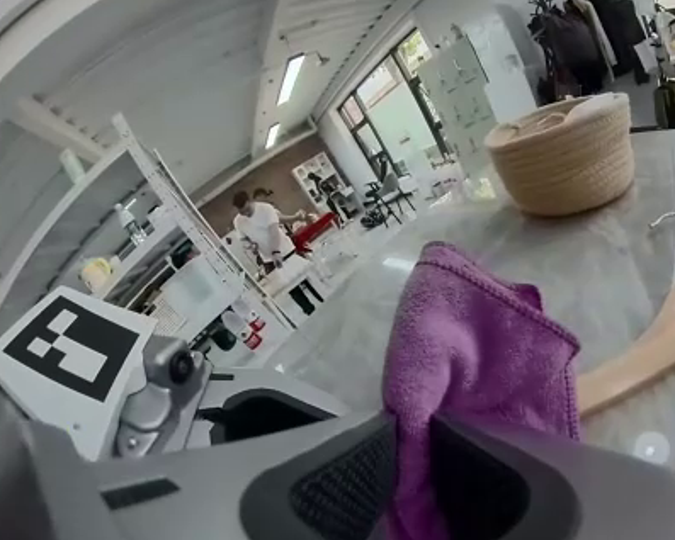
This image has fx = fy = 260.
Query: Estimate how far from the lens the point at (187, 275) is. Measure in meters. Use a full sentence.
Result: From where the picture was taken, the point at (187, 275) is about 1.463 meters away.
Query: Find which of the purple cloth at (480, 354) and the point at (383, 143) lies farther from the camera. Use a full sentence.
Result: Between the purple cloth at (480, 354) and the point at (383, 143), the one lying at greater depth is the point at (383, 143).
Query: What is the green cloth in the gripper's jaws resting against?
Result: The cloth is purple, not green.
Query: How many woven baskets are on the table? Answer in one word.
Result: One
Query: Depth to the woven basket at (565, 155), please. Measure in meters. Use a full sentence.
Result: The estimated depth of the woven basket at (565, 155) from the camera is 0.157 meters.
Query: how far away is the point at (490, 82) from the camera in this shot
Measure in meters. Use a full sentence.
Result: The distance from the camera to the point at (490, 82) is 1.899 meters.
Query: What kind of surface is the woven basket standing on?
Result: It is standing on a shiny grey tabletop.
